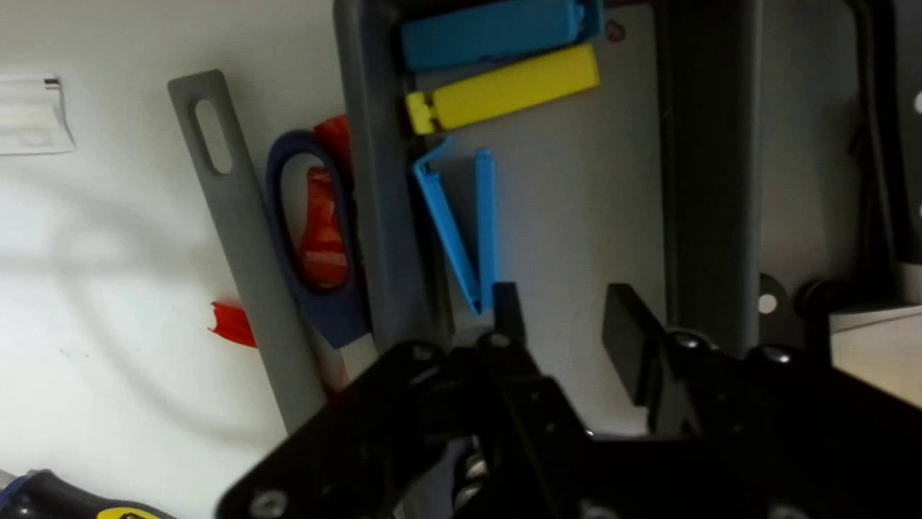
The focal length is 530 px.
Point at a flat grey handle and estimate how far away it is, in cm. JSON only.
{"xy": [253, 251], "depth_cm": 19.1}
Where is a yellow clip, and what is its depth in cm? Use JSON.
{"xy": [515, 88], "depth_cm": 17.2}
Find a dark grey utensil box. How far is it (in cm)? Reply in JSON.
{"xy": [381, 216], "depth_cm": 15.1}
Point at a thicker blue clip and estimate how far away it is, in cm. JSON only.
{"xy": [490, 32], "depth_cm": 15.5}
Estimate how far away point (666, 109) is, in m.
0.182
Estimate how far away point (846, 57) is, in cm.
17.7
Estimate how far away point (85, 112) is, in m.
0.193
